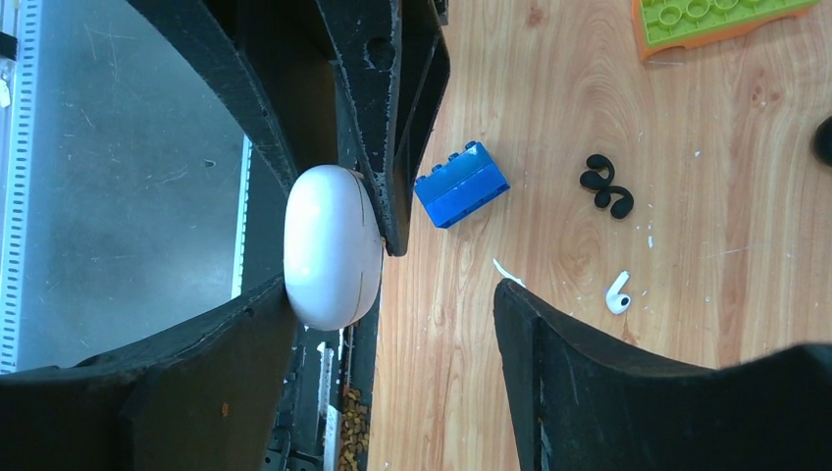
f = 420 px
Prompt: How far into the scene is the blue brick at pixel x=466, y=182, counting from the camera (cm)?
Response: Around 32 cm.

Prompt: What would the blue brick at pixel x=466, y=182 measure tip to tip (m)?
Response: My estimate is 0.06 m.

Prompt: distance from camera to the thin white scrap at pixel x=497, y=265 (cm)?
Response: 34 cm.

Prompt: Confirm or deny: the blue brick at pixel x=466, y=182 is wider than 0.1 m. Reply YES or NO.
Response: NO.

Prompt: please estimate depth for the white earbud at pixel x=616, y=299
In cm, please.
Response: Maybe 31 cm.

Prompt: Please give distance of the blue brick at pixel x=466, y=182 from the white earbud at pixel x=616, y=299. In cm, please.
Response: roughly 14 cm

